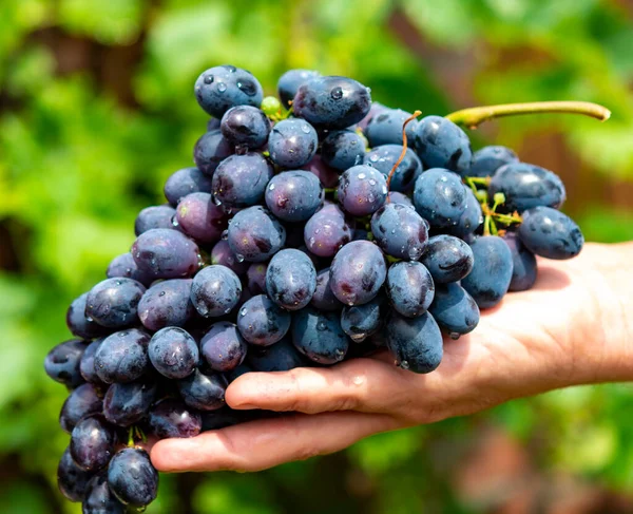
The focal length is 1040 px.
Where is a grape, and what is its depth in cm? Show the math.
Pixel: (331, 101)
Endpoints: (292, 102), (370, 101)
Span in pixels = √((370 - 292)² + (102 - 101)²) = 78 px
Real span ≈ 2.5 cm
Distance from the camera = focal length × real span / span in pixels = 1040 × 2.5 / 78 = 33.3 cm
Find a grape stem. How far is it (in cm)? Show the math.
Pixel: (526, 108)
Endpoints: (446, 116), (605, 108)
Span in pixels = √((605 - 446)² + (116 - 108)²) = 159 px
Real span ≈ 5.5 cm
Distance from the camera = focal length × real span / span in pixels = 1040 × 5.5 / 159 = 36.0 cm
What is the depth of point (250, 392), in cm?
31.7
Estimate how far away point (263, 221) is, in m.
0.324
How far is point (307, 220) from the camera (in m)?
0.333
